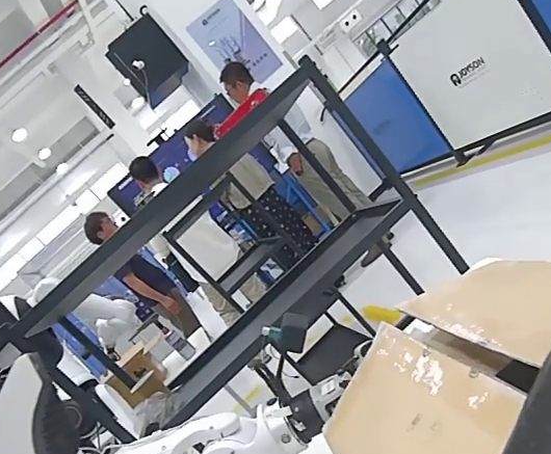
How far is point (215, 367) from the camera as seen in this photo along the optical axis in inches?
39.44

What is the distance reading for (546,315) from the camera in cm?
30.8

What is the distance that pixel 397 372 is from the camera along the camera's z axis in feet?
1.32

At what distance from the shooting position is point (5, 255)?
17.757ft

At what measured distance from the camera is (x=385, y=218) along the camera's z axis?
1057 mm

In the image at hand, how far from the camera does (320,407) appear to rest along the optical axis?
56.4cm

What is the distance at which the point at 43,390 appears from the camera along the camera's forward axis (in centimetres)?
10.3

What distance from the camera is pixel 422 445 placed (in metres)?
0.30

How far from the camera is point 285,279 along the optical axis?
1164 millimetres
